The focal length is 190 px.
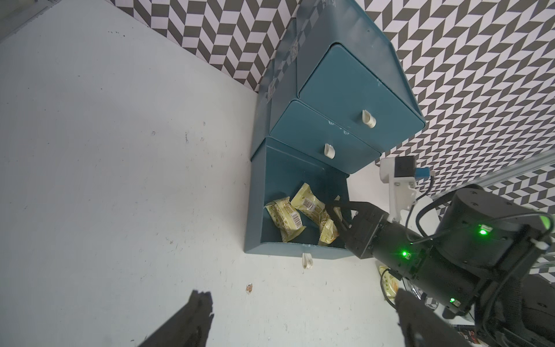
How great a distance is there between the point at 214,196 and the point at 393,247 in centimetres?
26.3

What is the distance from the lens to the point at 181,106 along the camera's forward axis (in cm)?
33.4

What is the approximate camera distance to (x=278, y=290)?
0.992ft

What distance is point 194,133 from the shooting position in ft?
1.074

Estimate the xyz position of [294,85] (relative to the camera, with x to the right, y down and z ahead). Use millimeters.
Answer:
(4, -120, 254)

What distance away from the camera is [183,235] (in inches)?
10.13

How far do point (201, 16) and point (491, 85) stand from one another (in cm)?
63.7

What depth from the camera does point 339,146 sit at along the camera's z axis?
326mm

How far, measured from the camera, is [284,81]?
29.1 centimetres

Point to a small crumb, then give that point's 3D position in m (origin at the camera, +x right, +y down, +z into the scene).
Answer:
(249, 288), at (-0.060, 0.141, 0.279)

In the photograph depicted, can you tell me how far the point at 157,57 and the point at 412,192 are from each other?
47.0cm

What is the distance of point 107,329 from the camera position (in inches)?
7.42

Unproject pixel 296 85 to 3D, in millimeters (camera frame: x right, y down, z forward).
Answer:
(7, -117, 249)

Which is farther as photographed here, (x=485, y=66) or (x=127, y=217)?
(x=485, y=66)

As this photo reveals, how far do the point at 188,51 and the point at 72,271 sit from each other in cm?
38.9

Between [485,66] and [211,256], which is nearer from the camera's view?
[211,256]

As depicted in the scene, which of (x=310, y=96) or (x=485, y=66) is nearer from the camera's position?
(x=310, y=96)

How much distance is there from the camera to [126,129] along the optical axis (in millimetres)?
270
